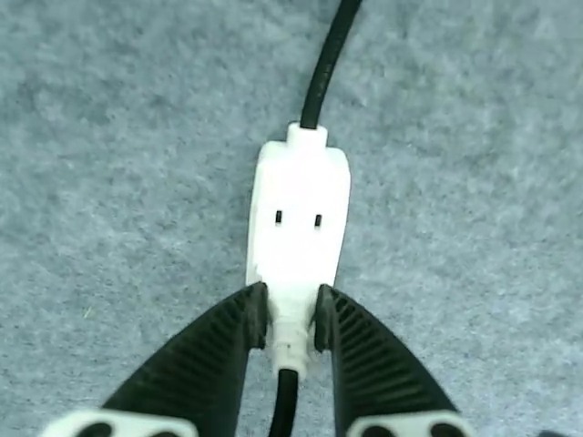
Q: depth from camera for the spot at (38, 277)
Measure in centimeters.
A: 16.0 cm
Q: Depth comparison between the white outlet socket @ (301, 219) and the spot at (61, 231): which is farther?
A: the spot at (61, 231)
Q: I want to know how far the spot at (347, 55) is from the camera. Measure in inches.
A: 4.6 in
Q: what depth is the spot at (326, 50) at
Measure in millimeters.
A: 115 mm
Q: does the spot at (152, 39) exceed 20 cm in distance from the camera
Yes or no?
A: no
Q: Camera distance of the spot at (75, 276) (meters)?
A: 0.160 m
